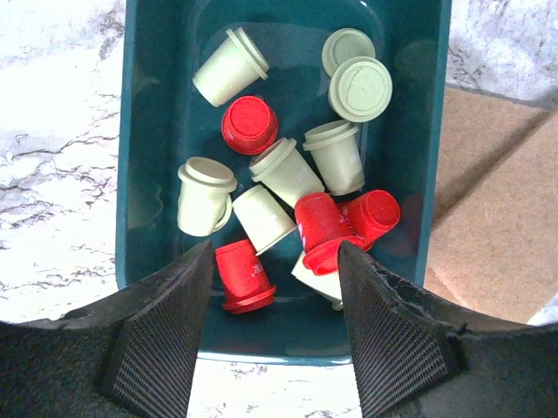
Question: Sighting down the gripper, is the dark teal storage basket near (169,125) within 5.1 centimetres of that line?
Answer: no

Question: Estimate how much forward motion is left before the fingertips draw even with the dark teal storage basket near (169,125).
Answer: about 101 millimetres

